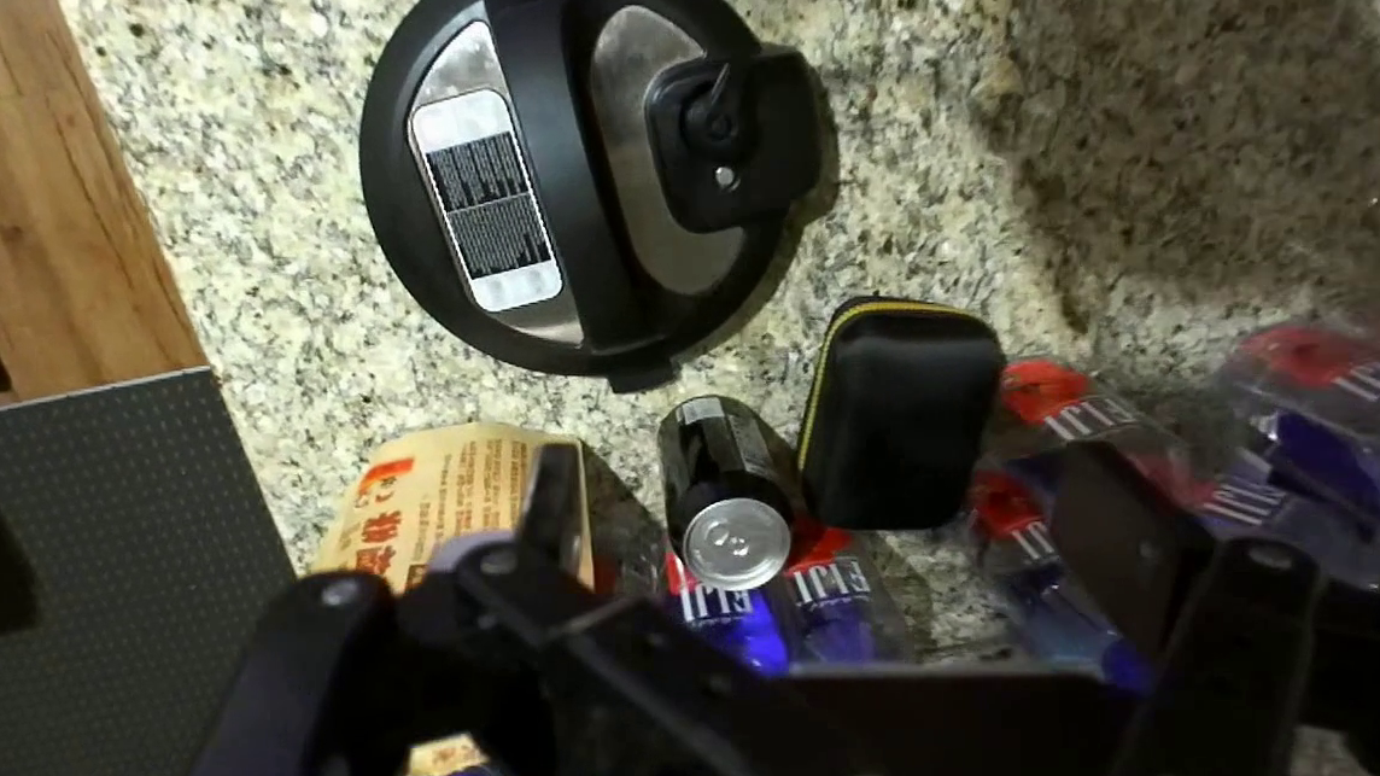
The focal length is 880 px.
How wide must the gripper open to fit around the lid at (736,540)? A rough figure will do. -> That'd be about 5 centimeters.
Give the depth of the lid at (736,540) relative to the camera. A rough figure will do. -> 44 centimeters, roughly.
